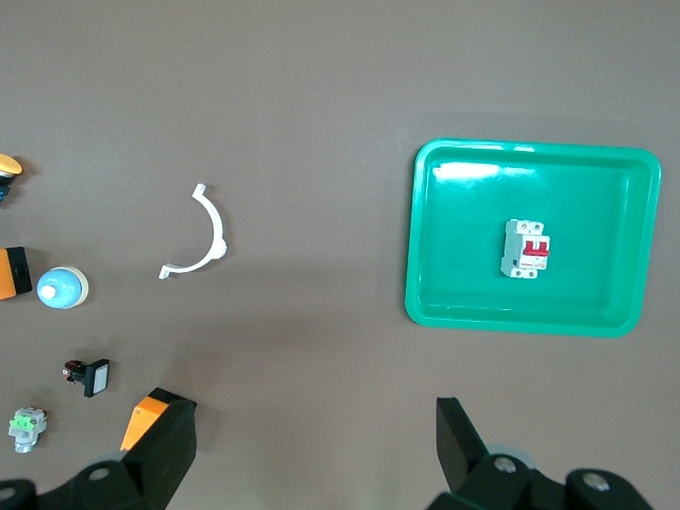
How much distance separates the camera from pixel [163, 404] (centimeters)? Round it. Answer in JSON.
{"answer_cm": 61}
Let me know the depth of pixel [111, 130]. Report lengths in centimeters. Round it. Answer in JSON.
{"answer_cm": 60}
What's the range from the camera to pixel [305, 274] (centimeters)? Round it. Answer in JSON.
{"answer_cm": 61}
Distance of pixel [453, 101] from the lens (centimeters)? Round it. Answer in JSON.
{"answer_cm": 57}
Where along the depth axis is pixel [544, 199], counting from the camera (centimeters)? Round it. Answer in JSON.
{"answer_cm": 59}
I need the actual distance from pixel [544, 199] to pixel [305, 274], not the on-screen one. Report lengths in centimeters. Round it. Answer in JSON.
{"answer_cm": 36}
